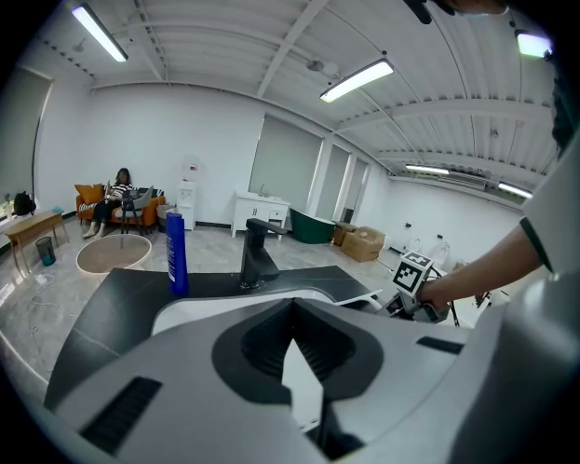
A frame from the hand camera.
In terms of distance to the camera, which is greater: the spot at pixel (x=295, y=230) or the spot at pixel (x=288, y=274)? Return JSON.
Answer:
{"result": "spot at pixel (x=295, y=230)"}
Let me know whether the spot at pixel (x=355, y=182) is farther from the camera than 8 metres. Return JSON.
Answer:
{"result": false}
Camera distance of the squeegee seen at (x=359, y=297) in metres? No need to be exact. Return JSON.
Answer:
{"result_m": 0.4}
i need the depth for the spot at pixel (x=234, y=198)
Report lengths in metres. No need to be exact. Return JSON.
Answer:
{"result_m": 2.6}
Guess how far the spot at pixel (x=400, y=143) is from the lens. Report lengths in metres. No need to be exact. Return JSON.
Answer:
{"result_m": 2.5}
